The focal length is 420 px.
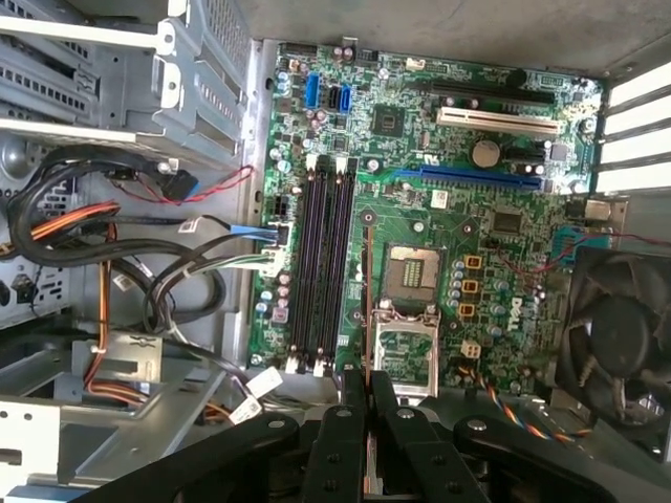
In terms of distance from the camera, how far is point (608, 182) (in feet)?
0.965

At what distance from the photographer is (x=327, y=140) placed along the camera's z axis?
0.305 metres

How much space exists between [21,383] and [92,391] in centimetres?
4.4

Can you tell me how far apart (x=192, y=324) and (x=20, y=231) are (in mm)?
148

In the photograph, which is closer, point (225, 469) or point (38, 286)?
point (225, 469)

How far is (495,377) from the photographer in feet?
1.065

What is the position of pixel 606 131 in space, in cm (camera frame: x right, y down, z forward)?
(19.9, -9.2, 30.2)

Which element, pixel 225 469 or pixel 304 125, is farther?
pixel 304 125

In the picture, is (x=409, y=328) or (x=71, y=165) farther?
(x=409, y=328)

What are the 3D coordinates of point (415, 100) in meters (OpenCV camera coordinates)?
(0.058, -0.114, 0.302)

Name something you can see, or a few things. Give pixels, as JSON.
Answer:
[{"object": "ram", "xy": [367, 283]}]

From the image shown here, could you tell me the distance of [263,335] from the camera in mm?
320

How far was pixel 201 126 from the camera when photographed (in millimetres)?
225

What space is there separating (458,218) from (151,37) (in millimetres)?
230

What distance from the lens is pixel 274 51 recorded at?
304 millimetres

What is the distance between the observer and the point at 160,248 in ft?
0.917

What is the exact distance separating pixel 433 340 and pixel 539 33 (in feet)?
0.709

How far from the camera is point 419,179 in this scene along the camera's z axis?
1.011 feet
